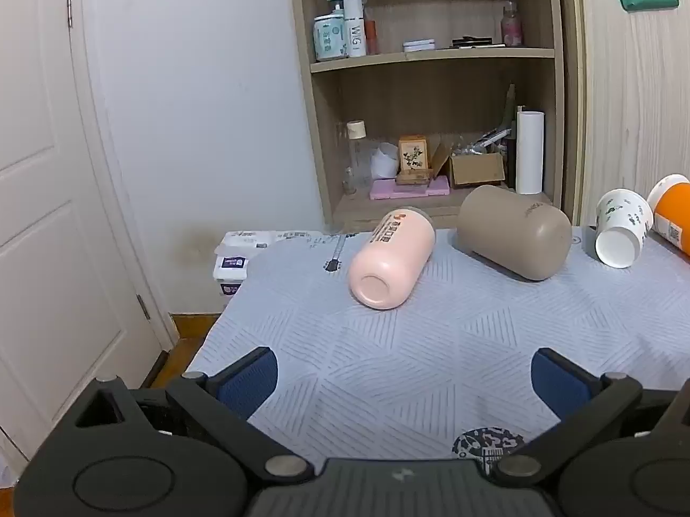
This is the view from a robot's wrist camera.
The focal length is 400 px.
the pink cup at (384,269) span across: 0.056m.
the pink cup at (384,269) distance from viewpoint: 0.335m.
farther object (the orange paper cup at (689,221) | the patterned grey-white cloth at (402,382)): The orange paper cup.
